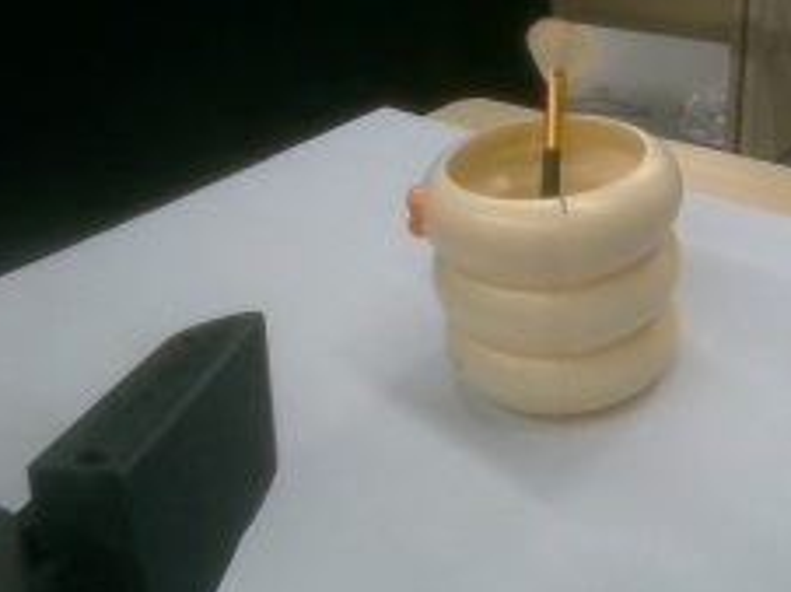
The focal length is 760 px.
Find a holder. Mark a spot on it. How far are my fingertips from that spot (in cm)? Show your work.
Where the fingertips would meet: at (541, 345), depth ≈ 11.2 cm
Holder: at (558, 264), depth ≈ 27.2 cm
Forward = object depth - fingertip depth = 27.2 - 11.2 = 16.0 cm
Right of the fingertips ≈ 1.9 cm
Down from the fingertips ≈ -1.9 cm
Distance = √(forward² + right² + down²) = √(16.0² + 1.9² + (-1.9)²) = 16.2 cm
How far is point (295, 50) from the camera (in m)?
0.62
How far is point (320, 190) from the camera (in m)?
0.54
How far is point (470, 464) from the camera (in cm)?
30.7
